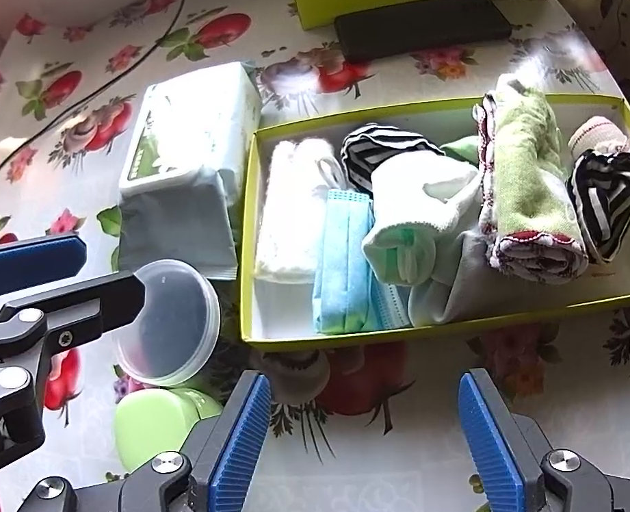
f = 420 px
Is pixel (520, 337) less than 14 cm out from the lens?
no
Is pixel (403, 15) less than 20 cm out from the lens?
no
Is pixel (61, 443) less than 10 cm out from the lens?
no
